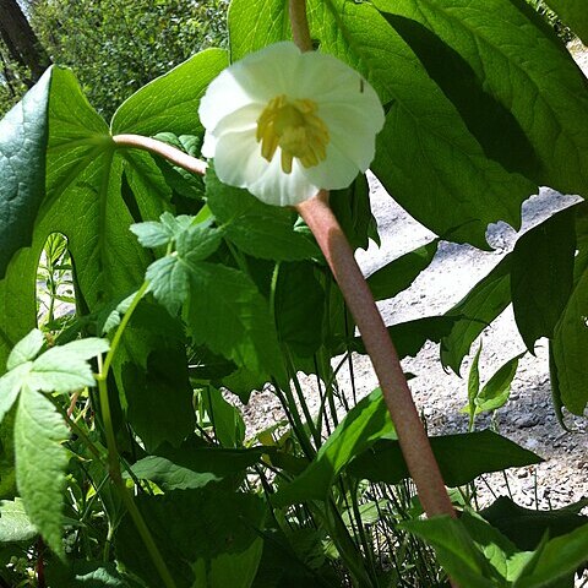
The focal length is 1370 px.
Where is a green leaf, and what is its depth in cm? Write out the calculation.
Position in the image: (448, 457)
Endpoints: (350, 464), (539, 457)
Apparent size = sqrt((539 - 350)^2 + (464 - 457)^2) = 189 px
True size: about 6.4 cm
Depth = focal length * true size / apparent size = 1370 * 6.4 / 189 = 46.4 cm
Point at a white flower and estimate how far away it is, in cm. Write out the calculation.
Position in the image: (289, 123)
Endpoints: (203, 125), (382, 123)
Apparent size = sqrt((382 - 203)^2 + (125 - 123)^2) = 179 px
True size: about 5.2 cm
Depth = focal length * true size / apparent size = 1370 * 5.2 / 179 = 39.8 cm
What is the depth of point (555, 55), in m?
0.50
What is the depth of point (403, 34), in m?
0.51
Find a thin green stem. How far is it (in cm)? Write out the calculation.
Position in the image: (123, 330)
Endpoints: (101, 376), (145, 282)
Apparent size = sqrt((145 - 101)^2 + (376 - 282)^2) = 104 px
True size: about 2.9 cm
Depth = focal length * true size / apparent size = 1370 * 2.9 / 104 = 38.2 cm
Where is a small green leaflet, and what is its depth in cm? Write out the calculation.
Position in the image: (179, 261)
Endpoints: (163, 305), (185, 216)
Apparent size = sqrt((185 - 163)^2 + (305 - 216)^2) = 92 px
True size: about 2.5 cm
Depth = focal length * true size / apparent size = 1370 * 2.5 / 92 = 37.2 cm
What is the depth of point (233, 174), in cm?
39.2
